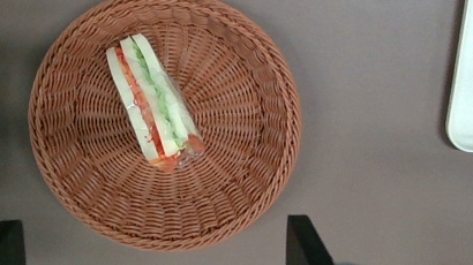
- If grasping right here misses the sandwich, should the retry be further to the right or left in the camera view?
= left
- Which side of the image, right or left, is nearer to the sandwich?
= left
